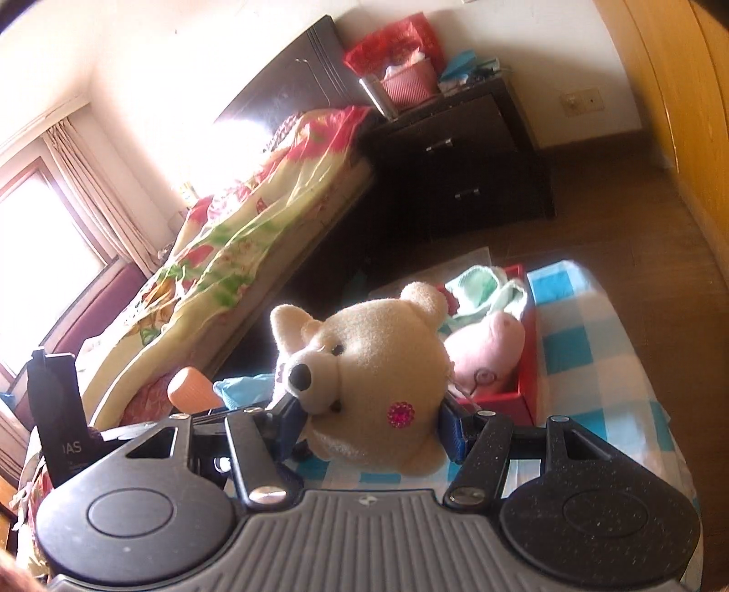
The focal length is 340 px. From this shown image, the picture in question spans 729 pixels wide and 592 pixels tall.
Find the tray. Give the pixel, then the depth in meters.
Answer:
(529, 364), 0.301 meters

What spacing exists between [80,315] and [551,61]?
3.369m

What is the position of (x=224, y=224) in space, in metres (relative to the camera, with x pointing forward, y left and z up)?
(1.001, 0.461, 0.297)

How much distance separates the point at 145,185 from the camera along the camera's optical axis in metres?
2.526

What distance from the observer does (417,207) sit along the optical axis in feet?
3.888

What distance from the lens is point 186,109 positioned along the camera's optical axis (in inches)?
68.37

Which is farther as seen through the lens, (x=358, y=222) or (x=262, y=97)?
(x=262, y=97)

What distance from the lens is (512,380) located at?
0.951 ft

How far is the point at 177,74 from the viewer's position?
1.533 m

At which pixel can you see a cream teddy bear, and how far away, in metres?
(378, 364), 0.114 metres

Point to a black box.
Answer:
(55, 410)

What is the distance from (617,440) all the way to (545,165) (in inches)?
49.54

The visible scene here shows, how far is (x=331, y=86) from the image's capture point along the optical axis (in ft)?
3.883

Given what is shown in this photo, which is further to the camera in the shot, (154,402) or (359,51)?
(359,51)

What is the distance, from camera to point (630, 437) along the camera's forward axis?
0.738 ft

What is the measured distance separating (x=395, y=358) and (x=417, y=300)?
1.07 inches

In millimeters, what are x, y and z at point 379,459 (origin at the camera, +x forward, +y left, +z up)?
(114, -4, -51)

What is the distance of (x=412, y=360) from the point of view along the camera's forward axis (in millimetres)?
115

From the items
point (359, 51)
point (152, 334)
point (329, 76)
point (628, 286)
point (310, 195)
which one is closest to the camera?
point (628, 286)

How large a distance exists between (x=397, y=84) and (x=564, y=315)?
1.037 metres
